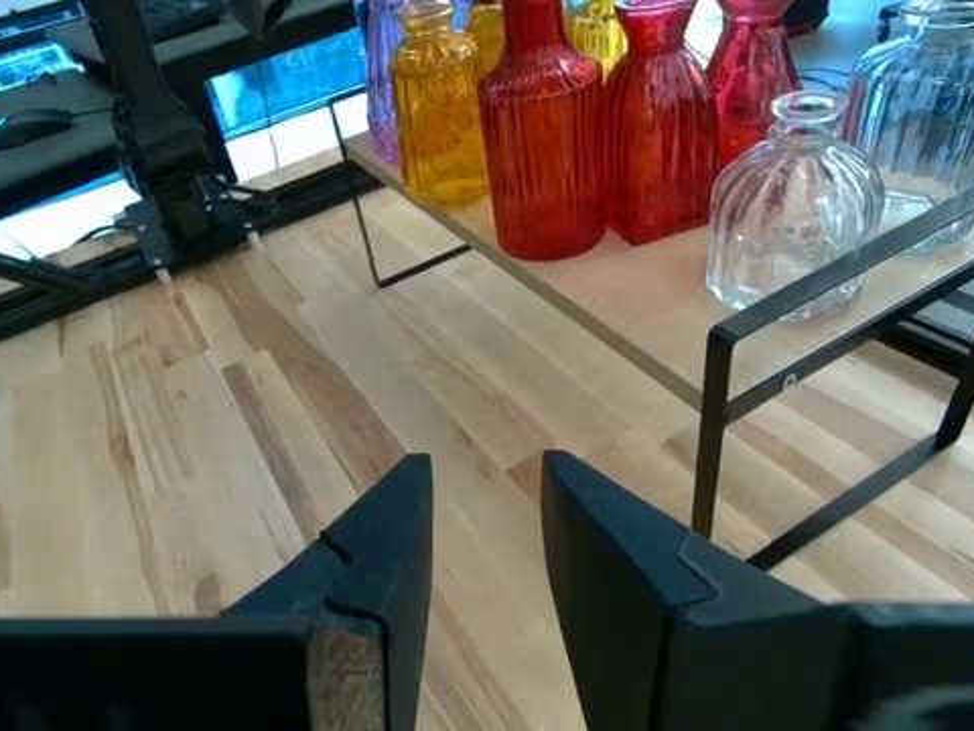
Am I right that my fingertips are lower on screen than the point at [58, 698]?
no

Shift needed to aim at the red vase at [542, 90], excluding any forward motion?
right by 0.043 m, up by 0.069 m

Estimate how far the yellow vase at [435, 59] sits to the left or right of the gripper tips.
left by 0.006 m

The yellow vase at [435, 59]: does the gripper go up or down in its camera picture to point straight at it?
up

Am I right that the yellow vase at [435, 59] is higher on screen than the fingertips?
yes

